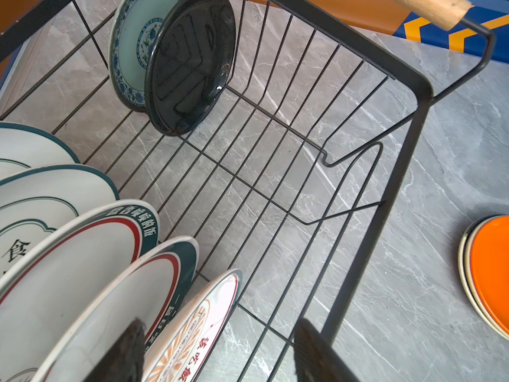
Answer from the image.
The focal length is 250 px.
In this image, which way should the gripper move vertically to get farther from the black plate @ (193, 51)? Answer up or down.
Down.
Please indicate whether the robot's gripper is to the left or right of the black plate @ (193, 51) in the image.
Right.
